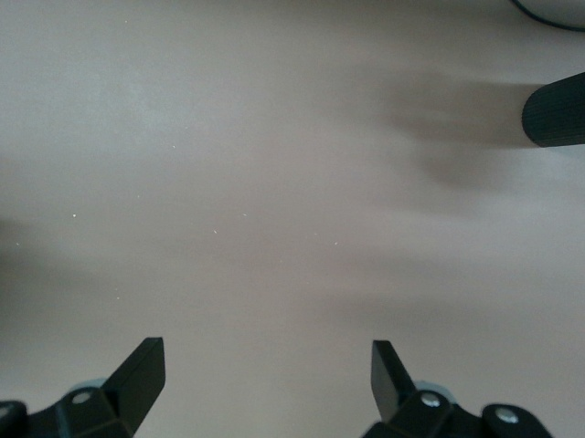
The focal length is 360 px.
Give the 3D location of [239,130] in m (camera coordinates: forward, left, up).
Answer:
(0.538, 0.085, 0.136)

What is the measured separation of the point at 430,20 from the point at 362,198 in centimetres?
28.3

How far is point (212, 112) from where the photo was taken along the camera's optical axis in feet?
1.749

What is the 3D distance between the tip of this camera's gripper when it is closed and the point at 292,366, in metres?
0.472

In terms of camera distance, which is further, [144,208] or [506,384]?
[506,384]

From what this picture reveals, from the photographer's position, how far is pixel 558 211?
57.0 centimetres

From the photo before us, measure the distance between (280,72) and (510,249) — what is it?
46.5cm

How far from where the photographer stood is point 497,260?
0.579 metres

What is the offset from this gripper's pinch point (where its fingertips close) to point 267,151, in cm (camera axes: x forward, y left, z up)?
(38.0, 3.1, 16.5)

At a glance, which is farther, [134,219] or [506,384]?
[506,384]

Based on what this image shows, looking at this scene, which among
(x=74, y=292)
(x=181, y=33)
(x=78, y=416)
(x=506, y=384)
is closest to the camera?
(x=78, y=416)

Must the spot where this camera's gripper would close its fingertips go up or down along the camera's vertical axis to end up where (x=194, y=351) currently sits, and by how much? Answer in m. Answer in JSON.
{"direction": "down", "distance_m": 0.160}

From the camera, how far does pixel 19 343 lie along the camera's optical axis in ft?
1.897

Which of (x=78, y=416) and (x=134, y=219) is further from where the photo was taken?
(x=134, y=219)

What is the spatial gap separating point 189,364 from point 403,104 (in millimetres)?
545

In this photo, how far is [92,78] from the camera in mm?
521

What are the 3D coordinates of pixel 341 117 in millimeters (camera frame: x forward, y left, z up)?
(539, -71, 158)

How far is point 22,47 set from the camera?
0.513m

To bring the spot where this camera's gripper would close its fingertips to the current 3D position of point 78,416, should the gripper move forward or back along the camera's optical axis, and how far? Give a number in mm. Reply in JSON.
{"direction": "back", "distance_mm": 65}

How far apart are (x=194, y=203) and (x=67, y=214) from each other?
0.658ft

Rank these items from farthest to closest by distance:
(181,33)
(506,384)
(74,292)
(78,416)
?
(506,384)
(74,292)
(181,33)
(78,416)

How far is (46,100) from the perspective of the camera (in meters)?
0.524

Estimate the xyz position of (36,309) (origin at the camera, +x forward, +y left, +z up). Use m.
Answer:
(0.571, 0.422, -0.146)

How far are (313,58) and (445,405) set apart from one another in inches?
20.35

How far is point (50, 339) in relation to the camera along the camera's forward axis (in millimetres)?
579

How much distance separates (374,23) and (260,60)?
17.8cm

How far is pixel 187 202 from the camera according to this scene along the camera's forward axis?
0.551 meters
